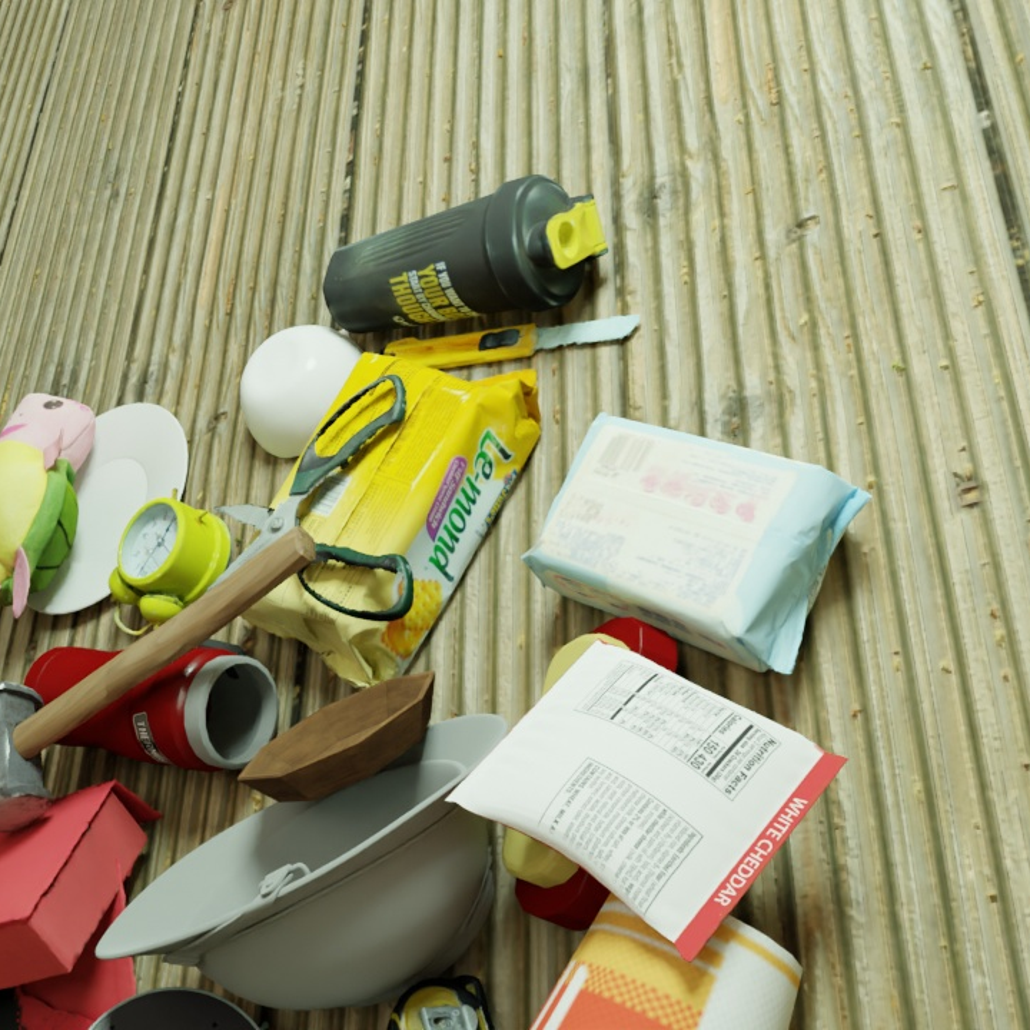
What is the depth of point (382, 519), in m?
0.89
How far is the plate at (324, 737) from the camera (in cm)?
79.4
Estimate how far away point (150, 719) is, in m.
0.92
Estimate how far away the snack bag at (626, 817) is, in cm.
63.9
